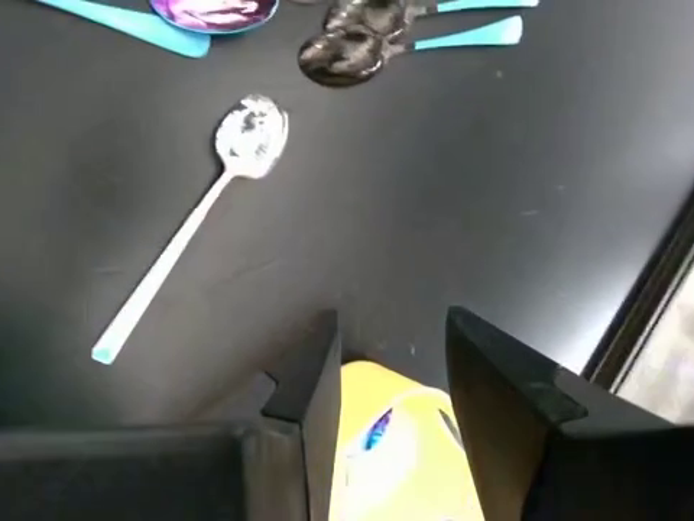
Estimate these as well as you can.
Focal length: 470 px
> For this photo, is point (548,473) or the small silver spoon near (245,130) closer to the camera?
Of point (548,473) and the small silver spoon near (245,130), the shallower in depth is point (548,473).
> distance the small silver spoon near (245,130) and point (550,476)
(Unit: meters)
Measured point to point, the small silver spoon near (245,130) and point (550,476) are 0.253 meters apart.
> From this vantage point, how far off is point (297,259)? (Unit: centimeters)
From where the picture was taken, point (297,259) is about 31.0 centimeters away.
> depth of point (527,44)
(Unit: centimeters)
From the lens, point (527,44) is about 35.9 centimeters away.
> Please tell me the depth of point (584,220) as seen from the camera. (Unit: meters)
Relative to the camera, point (584,220) sits at a depth of 0.427 meters.
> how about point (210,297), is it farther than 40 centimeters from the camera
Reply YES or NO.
NO
